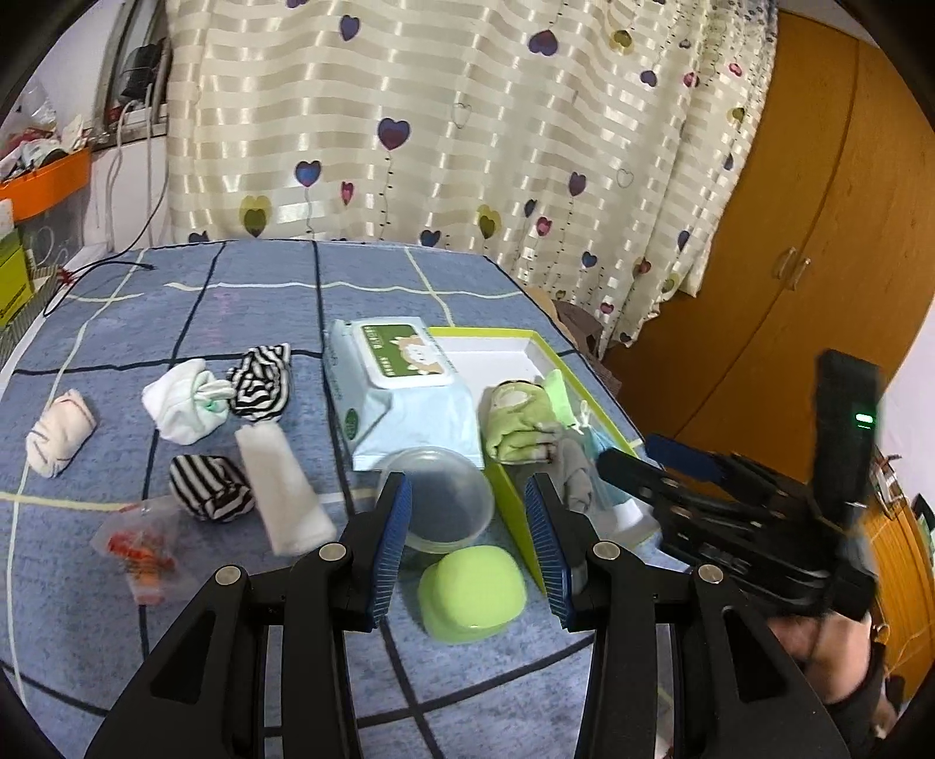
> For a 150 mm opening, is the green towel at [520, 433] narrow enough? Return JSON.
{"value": true}
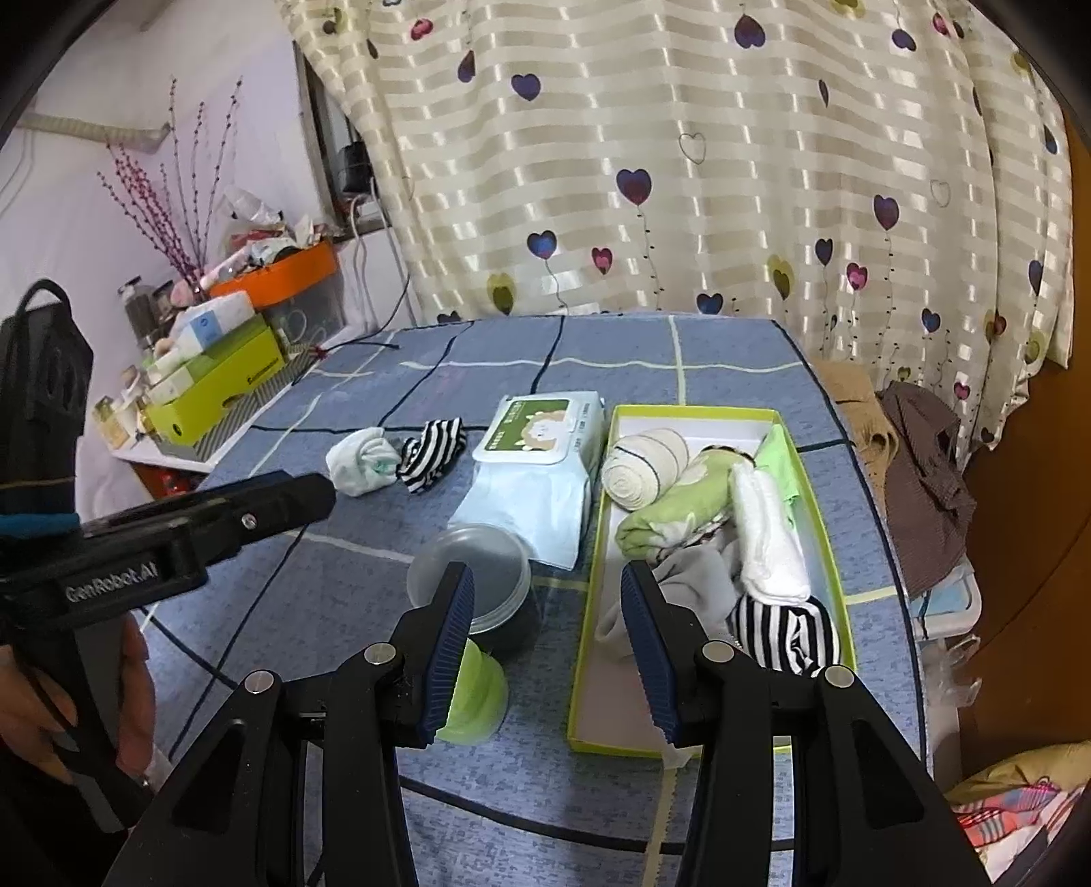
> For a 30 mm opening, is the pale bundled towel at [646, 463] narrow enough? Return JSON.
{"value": false}
